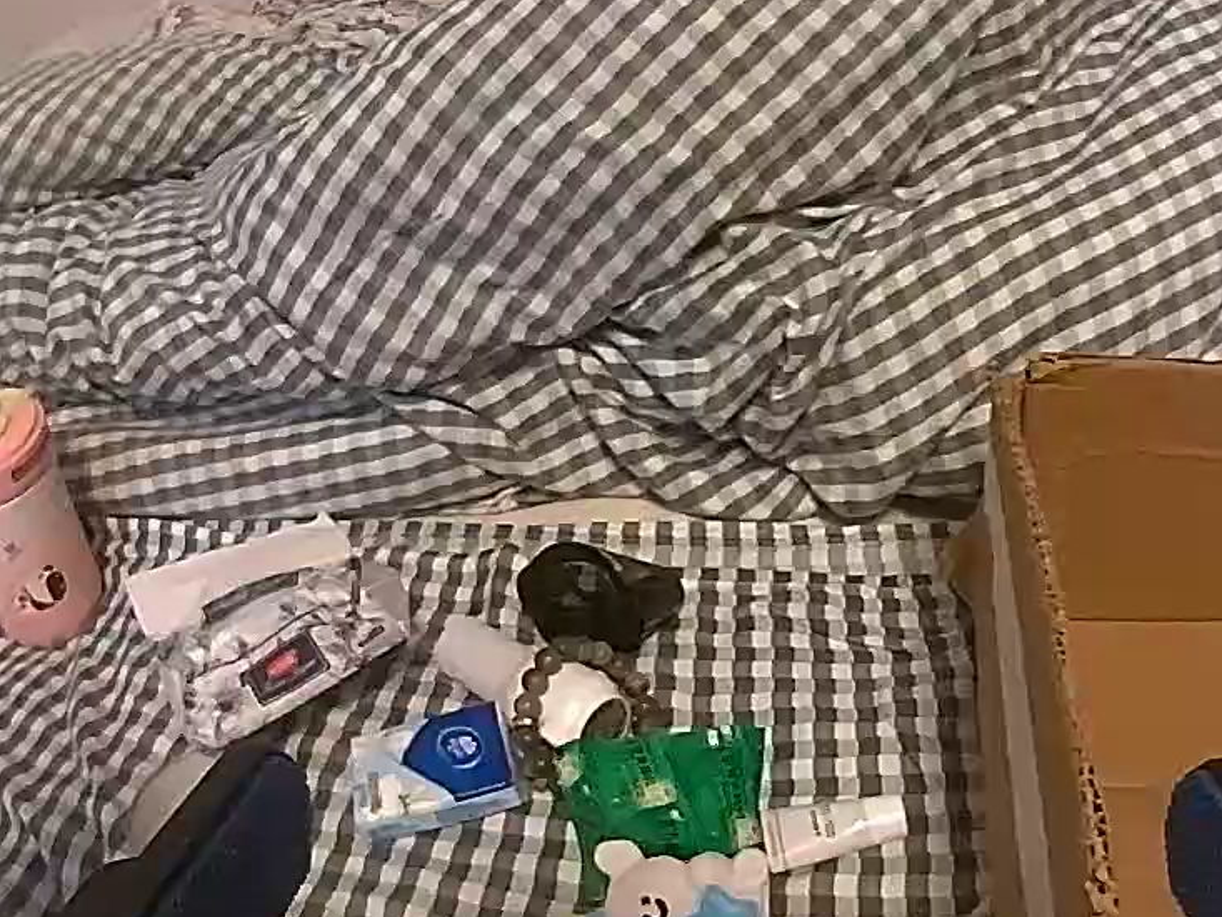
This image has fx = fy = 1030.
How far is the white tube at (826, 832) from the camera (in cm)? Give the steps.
Actual size ≈ 5.7 cm
Edges: (764, 840), (907, 823)
Size in pixels = √((907 − 764)² + (840 − 823)²) = 144 px
Distance = focal length × actual size / size in pixels = 1030 × 5.7 / 144 = 40.8 cm
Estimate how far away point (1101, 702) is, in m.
0.436
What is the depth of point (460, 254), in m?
0.519
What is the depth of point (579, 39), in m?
0.476
